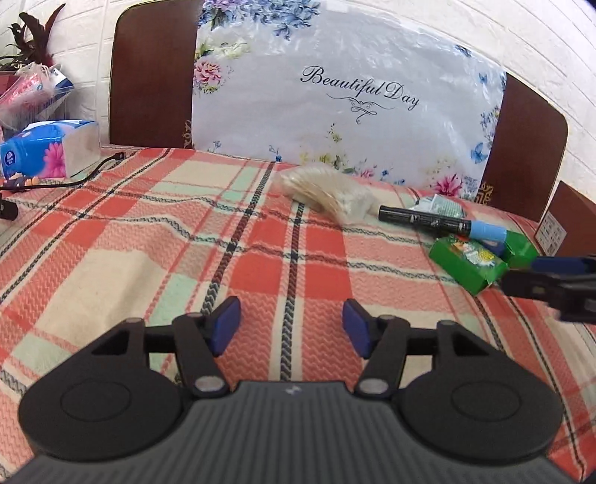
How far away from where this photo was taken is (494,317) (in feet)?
0.551

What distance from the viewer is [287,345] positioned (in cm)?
13.8

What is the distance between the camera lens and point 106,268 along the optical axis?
6.02 inches

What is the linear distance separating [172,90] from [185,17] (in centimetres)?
11.7

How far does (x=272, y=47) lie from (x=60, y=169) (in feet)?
1.007

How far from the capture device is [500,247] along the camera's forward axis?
0.759ft

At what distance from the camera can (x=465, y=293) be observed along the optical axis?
0.188 meters

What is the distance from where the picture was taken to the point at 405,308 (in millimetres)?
171

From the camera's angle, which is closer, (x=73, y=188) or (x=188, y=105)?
(x=73, y=188)

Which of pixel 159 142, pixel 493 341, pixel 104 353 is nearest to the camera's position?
pixel 104 353

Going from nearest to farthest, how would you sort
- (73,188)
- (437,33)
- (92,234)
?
(92,234) < (73,188) < (437,33)

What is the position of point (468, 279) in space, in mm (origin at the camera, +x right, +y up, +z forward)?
(145, -31, 191)

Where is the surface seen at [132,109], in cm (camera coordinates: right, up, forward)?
(-25.3, 21.1, 35.8)

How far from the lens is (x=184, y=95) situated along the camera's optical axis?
0.342 m

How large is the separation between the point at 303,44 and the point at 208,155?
0.199 meters

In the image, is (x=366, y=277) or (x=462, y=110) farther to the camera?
(x=462, y=110)

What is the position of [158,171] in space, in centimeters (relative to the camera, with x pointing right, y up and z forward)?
(-15.2, 8.0, 29.0)

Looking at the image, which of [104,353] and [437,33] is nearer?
[104,353]

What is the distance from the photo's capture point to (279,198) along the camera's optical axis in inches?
10.47

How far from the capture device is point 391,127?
0.349m

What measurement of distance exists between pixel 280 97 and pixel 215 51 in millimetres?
115

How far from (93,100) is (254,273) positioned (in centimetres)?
45.6

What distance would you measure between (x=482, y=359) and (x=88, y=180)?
1.175 ft
